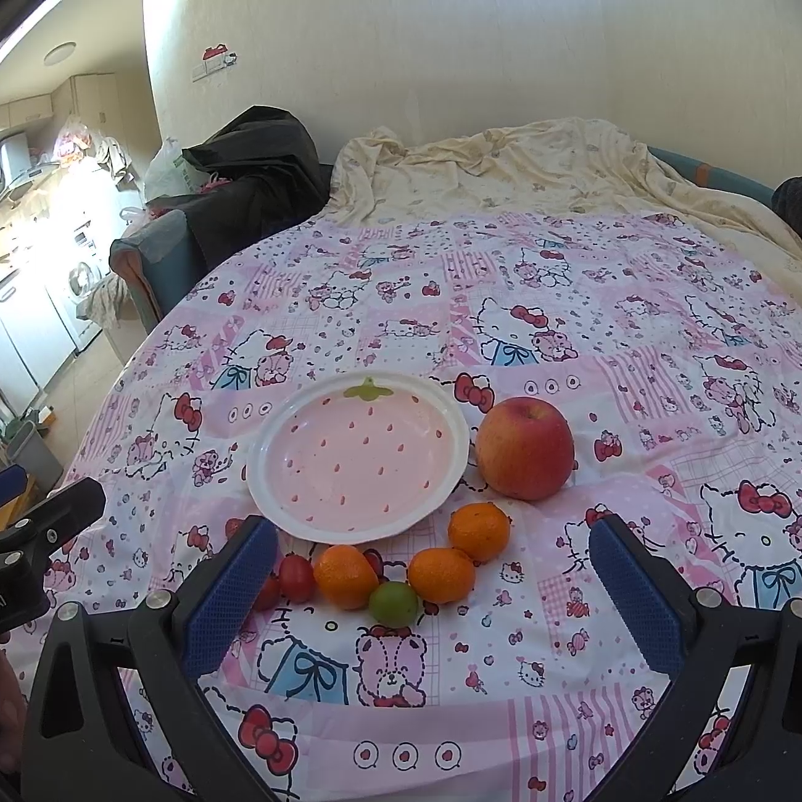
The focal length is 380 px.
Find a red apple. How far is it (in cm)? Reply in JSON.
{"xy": [525, 448], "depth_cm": 27.0}
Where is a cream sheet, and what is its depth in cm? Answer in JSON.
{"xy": [510, 167], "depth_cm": 115.0}
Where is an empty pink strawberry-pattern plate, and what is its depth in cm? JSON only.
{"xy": [359, 460], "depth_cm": 34.5}
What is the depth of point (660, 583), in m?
0.07
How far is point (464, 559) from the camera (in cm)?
23.4
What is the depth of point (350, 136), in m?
1.25
